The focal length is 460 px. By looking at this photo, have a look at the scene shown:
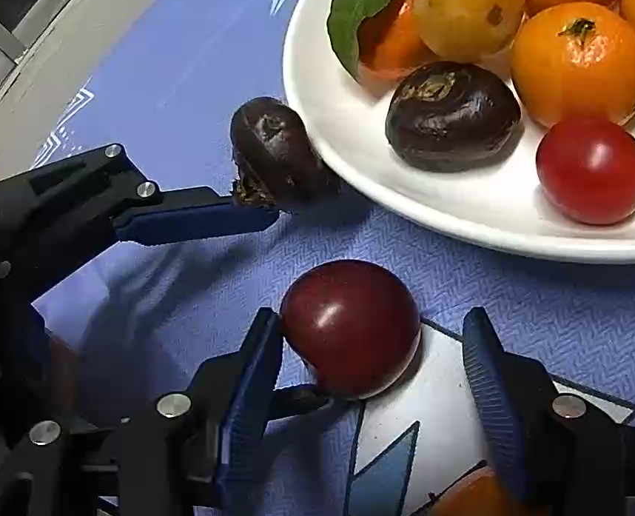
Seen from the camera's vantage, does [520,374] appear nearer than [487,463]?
Yes

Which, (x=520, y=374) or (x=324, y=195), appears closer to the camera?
(x=520, y=374)

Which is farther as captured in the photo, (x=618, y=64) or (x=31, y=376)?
(x=31, y=376)

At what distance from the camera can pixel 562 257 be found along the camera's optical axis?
0.093m

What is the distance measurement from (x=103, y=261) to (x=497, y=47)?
0.777ft

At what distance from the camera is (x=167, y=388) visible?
7.41 inches

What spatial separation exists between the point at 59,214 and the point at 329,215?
0.105m

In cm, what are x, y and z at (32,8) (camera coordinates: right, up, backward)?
(-82.9, 65.0, -94.7)

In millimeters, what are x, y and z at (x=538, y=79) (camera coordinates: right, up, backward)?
(64, 51, -113)

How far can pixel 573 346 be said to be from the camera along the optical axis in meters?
0.115

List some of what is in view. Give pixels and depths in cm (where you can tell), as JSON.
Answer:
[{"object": "dark water chestnut", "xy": [279, 159]}, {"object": "dark red tomato", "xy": [353, 329], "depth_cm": 12.0}]

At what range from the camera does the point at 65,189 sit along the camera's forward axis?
14.9 centimetres

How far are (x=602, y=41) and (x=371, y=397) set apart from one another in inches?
5.08

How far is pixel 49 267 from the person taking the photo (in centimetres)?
14.0

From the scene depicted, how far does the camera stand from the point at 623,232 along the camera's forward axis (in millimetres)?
102

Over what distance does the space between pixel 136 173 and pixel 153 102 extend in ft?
0.588

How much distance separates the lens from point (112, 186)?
15.6 cm

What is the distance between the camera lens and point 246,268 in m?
0.192
